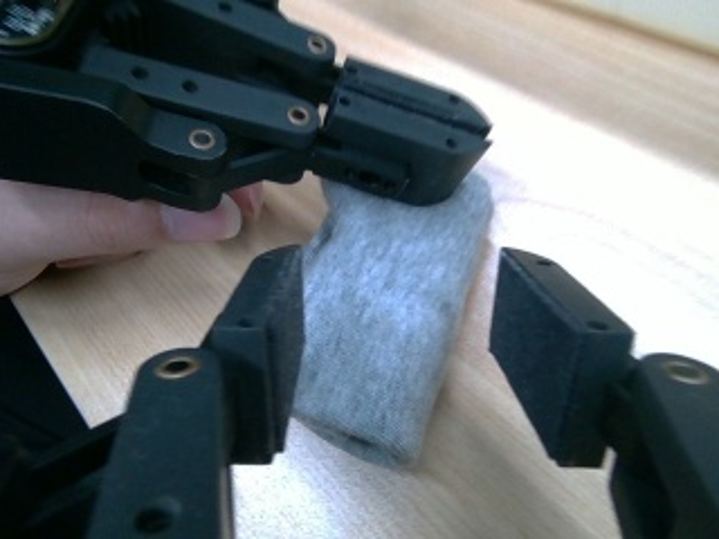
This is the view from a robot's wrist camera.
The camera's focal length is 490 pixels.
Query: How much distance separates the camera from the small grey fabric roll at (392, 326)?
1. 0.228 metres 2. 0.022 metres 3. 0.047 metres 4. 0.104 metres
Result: 4.
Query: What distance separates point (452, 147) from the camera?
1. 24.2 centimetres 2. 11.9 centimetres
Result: 2.
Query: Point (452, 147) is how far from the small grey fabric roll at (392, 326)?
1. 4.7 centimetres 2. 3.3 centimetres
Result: 1.
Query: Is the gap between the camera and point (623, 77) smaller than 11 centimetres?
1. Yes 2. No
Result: 2.
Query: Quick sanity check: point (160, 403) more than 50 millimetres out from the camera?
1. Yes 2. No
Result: 1.
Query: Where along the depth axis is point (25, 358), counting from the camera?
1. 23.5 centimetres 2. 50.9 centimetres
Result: 1.
